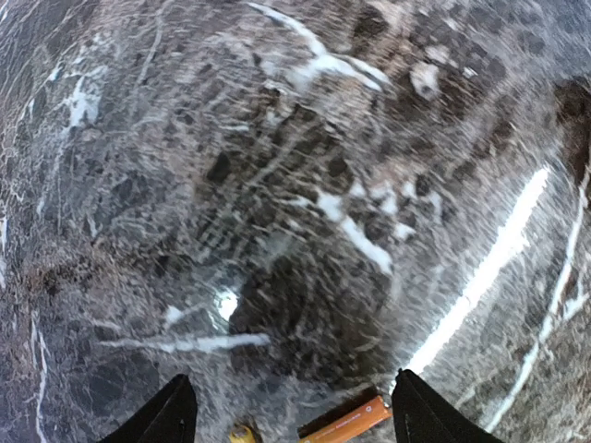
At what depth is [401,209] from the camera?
0.12 m

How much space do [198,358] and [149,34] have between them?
15.1 centimetres

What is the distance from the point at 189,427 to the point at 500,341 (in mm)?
130

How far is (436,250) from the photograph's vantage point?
0.374 ft

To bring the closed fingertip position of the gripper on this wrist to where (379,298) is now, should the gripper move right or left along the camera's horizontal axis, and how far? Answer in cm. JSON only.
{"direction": "right", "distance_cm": 3.3}

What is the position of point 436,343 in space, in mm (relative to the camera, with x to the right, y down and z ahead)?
(61, 50, 115)

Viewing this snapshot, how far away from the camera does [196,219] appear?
122 mm

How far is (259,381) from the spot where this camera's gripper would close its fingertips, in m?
0.04

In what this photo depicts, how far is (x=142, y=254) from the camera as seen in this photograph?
0.411 feet

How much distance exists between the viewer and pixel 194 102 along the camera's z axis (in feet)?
0.40

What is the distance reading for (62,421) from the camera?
0.14 metres

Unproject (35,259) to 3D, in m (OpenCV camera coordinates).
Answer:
(-0.135, 0.020, 0.132)

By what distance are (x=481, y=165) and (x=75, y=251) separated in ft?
0.61

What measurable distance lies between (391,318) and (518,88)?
0.387ft

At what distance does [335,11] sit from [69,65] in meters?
0.14

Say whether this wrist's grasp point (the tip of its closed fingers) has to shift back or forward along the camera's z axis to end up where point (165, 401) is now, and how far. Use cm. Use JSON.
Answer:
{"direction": "back", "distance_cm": 2.0}

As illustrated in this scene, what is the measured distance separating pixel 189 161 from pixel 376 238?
0.08 metres

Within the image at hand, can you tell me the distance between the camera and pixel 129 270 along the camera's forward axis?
12.6cm

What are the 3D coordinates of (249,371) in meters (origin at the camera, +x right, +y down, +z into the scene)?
(-0.016, 0.062, 0.122)

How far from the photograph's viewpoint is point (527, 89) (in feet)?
0.35

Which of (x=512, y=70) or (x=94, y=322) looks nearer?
(x=512, y=70)

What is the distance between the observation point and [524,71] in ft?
0.35

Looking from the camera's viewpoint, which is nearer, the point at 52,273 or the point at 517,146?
the point at 517,146

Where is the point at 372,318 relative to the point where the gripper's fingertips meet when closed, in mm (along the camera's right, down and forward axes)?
(31, -16, 25)
